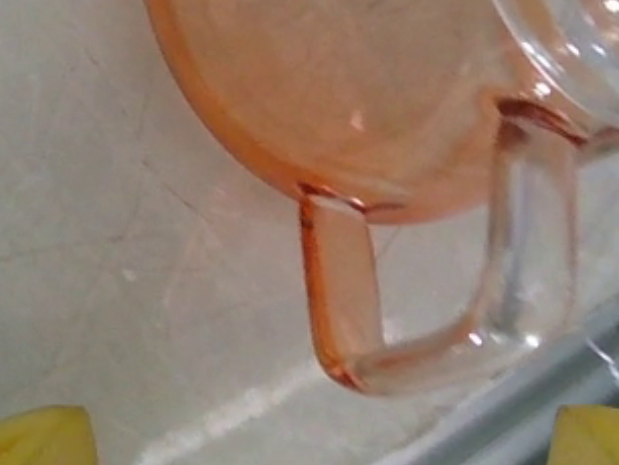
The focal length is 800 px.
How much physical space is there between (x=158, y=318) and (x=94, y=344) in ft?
0.040

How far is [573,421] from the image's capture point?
88 mm

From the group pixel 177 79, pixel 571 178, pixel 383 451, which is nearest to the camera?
pixel 571 178

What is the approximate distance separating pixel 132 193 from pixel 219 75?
27 millimetres

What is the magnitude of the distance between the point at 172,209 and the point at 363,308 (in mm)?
44

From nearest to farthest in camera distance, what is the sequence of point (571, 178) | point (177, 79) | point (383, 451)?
point (571, 178) → point (177, 79) → point (383, 451)

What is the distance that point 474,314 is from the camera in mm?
97

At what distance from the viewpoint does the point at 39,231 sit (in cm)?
13.7

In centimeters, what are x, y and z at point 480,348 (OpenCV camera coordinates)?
(2.1, 1.4, 9.8)

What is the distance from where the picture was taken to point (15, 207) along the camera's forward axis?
135 mm

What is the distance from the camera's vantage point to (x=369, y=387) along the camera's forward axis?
0.364 feet

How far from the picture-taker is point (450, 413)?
0.588 ft

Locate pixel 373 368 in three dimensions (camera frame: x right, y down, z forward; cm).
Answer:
(0.9, 1.8, 11.0)

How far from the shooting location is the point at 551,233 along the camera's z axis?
0.094 m

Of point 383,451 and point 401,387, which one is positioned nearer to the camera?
point 401,387

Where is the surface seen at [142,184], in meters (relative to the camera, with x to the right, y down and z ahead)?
(-0.031, -0.009, 0.146)

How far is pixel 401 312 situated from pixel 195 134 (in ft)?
0.195

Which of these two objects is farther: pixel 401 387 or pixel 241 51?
pixel 241 51

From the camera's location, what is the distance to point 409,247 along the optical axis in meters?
0.175

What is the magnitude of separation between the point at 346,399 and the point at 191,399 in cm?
3.4

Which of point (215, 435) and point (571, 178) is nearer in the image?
point (571, 178)

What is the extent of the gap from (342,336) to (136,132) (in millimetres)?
57

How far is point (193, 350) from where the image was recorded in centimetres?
15.1
